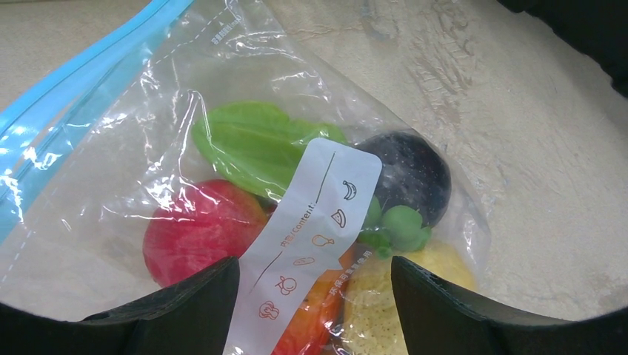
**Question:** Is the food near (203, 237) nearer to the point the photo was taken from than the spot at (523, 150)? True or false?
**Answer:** true

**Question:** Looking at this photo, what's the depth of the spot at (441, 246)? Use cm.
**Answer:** It's about 18 centimetres away.

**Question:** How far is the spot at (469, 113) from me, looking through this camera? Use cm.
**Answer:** The spot at (469, 113) sits about 25 centimetres away.

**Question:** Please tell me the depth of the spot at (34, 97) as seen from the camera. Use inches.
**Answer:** Somewhere near 5 inches.

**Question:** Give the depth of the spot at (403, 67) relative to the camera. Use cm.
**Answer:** It's about 24 centimetres away.

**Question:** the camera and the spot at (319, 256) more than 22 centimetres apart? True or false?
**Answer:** false

